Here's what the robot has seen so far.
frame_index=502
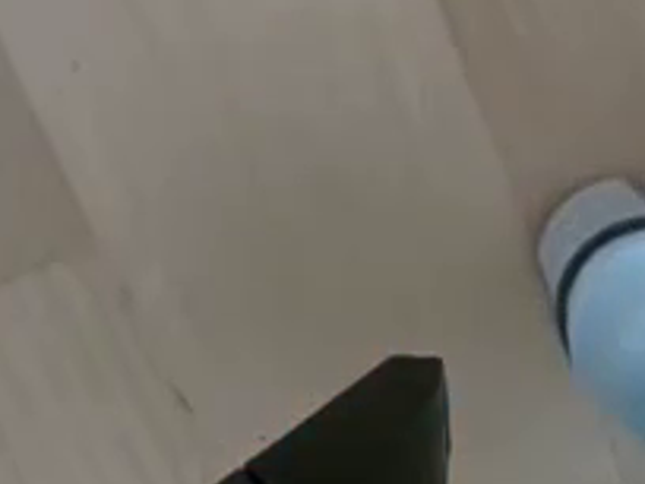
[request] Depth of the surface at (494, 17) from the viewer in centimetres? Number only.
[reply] 11.2
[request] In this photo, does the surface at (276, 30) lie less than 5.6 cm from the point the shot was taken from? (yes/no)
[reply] no
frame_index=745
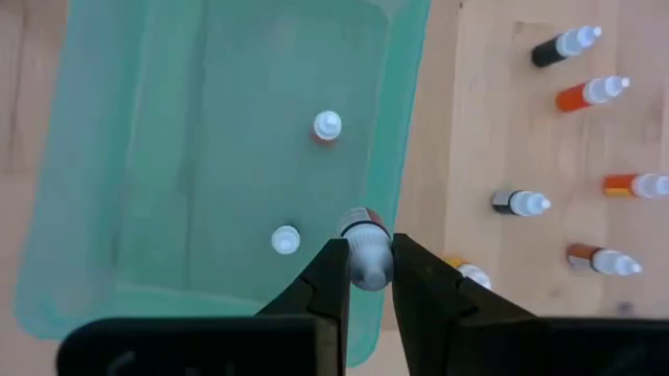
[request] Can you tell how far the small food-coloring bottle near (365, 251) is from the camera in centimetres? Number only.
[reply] 9.6
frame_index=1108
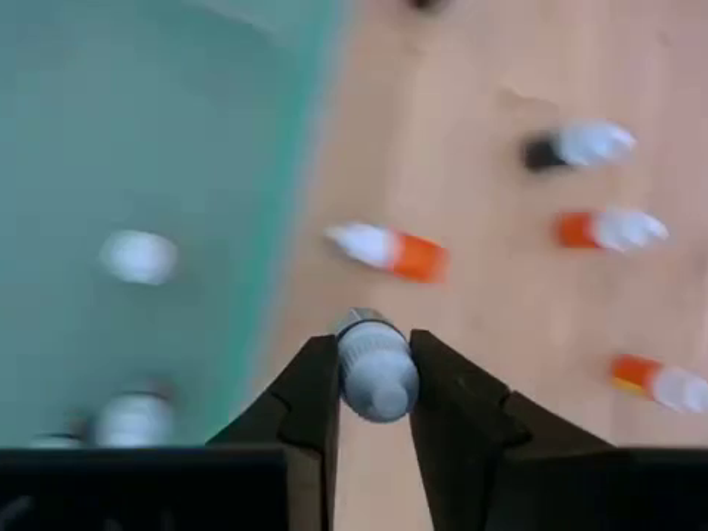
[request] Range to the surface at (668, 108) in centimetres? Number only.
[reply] 25.6
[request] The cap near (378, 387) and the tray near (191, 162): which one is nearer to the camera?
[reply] cap
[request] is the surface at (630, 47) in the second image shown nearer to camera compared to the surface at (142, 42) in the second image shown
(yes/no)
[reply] no
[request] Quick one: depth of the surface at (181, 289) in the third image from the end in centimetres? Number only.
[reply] 12.4
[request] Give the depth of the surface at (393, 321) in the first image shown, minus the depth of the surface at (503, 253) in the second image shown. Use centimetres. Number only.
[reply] -14.3
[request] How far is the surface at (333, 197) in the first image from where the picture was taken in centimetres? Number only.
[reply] 11.9
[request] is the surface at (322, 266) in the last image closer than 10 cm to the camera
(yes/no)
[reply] no
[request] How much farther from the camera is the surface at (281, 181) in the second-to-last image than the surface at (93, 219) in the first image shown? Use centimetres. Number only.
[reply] 12.1
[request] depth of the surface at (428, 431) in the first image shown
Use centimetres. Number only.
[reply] 8.8
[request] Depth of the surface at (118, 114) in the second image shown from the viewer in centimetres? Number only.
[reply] 22.9
